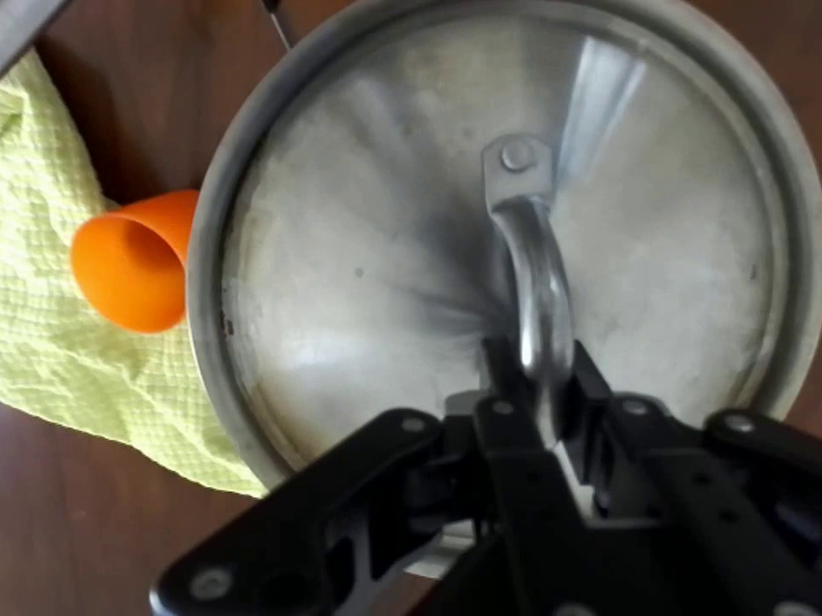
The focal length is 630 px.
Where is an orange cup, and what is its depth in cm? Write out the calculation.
Location: (129, 274)
Edge pixels: (122, 328), (136, 201)
Size in the image = sqrt((136 - 122)^2 + (328 - 201)^2) = 128 px
Physical size ≈ 8.1 cm
Depth = focal length * physical size / size in the image = 630 * 8.1 / 128 = 39.9 cm
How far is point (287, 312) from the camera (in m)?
0.199
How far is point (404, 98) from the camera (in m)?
0.183
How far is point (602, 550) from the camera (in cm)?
8.8
